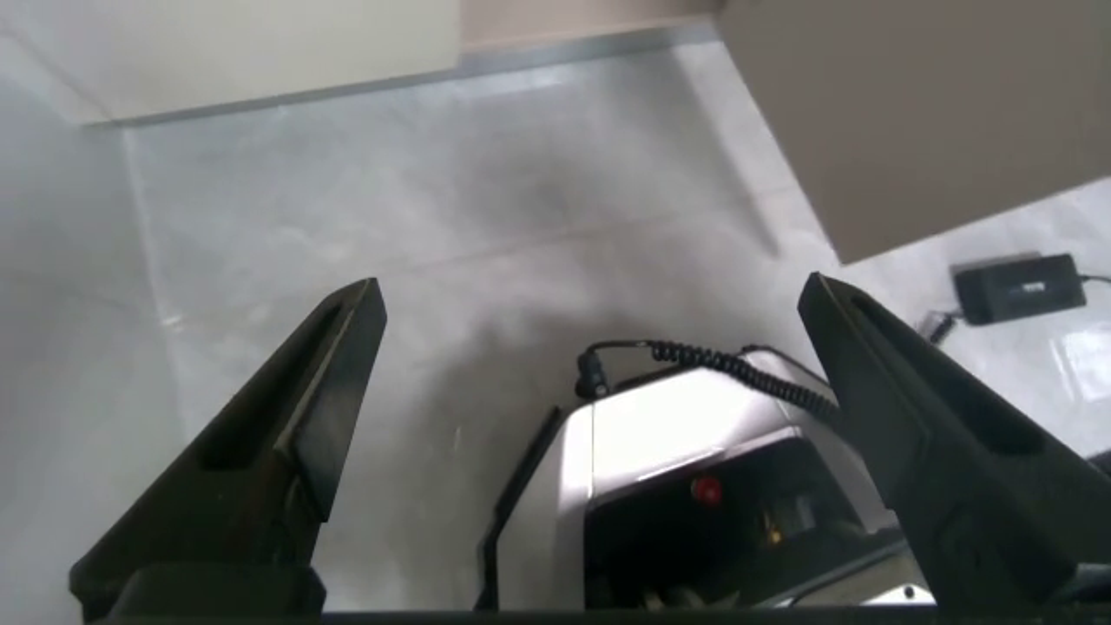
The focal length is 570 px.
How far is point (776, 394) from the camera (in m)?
0.57
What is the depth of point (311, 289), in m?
0.73
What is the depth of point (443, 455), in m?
0.74
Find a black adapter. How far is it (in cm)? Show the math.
Pixel: (1016, 289)
Edge pixels: (959, 299), (1082, 277)
Apparent size = √((1082 - 959)² + (299 - 277)²) = 125 px
Physical size ≈ 20.6 cm
Depth = focal length · physical size / apparent size = 570 · 20.6 / 125 = 93.9 cm
